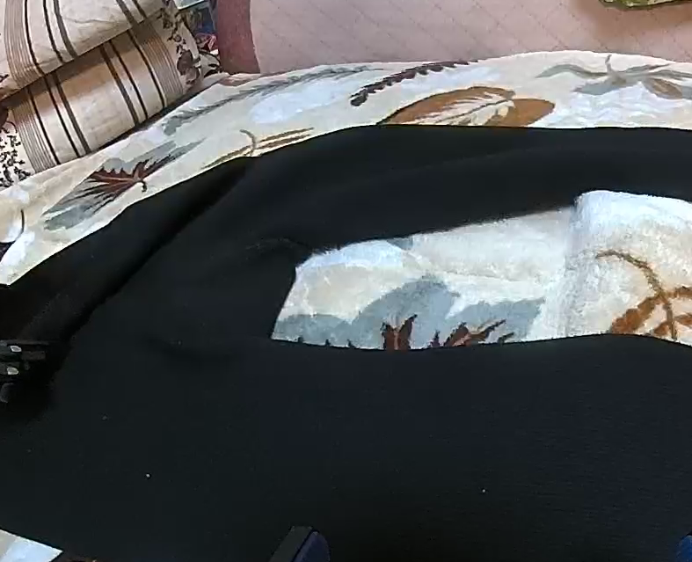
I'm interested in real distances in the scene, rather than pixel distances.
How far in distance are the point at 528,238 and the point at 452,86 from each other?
0.271 meters

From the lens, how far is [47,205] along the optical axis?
1.638 feet

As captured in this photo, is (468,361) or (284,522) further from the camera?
(468,361)

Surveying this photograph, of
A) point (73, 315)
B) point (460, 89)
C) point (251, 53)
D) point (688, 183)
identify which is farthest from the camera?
point (251, 53)

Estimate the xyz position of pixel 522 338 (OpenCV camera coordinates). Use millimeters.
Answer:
(80, 25, 237)

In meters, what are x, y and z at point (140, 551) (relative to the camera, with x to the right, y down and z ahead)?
(-0.095, 0.107, 0.201)

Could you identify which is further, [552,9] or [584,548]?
[552,9]

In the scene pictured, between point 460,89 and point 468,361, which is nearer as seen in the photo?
point 468,361

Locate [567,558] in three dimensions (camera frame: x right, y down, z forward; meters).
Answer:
(0.069, 0.089, 0.147)

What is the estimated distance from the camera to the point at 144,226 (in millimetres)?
373

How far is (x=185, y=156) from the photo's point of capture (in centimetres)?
50.2

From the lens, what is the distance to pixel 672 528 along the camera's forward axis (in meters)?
0.140

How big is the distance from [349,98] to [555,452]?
17.02 inches

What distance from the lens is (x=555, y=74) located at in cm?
48.8

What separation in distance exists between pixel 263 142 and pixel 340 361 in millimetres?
303

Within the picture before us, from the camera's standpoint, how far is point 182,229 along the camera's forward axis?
0.376 m

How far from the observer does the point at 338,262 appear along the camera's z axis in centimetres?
30.8

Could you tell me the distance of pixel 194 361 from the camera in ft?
0.869

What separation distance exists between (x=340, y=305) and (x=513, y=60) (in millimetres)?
406

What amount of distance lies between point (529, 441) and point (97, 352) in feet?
0.810

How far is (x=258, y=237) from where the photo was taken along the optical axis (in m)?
0.340

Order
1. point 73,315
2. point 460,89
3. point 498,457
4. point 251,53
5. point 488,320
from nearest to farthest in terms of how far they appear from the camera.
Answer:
point 498,457, point 488,320, point 73,315, point 460,89, point 251,53

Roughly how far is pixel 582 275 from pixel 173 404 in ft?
0.665
